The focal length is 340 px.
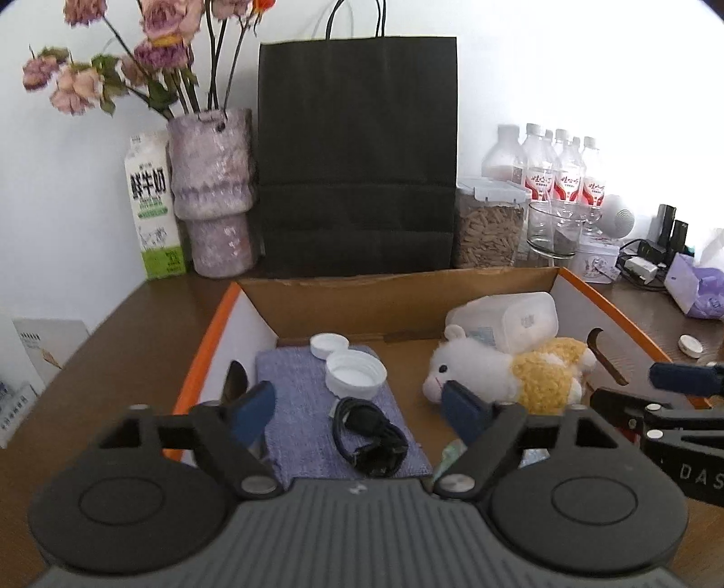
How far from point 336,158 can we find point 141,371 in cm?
33.6

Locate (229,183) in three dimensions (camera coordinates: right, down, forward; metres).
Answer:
(-0.172, -0.159, 0.407)

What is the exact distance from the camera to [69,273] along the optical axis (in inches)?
22.99

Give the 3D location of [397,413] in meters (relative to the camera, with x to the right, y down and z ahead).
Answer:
(0.026, 0.074, 0.218)

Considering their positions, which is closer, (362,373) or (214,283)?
(362,373)

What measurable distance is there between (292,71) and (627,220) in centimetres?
60.4

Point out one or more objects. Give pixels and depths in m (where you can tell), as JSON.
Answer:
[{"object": "cardboard box", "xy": [398, 294], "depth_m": 0.310}, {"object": "black cable", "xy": [369, 434]}, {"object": "blue cloth", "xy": [299, 385], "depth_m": 0.223}]

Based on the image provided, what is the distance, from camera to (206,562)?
0.116 feet

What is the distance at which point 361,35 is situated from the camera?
0.397m

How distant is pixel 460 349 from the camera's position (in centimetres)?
24.0

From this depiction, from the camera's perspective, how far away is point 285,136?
1.262 feet

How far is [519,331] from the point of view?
238mm

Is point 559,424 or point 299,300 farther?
point 299,300

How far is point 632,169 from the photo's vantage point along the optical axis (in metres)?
0.472

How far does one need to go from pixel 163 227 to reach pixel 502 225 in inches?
19.81

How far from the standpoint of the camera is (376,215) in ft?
1.410

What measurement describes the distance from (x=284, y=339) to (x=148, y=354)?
0.158 m

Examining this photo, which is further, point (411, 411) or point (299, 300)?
point (299, 300)
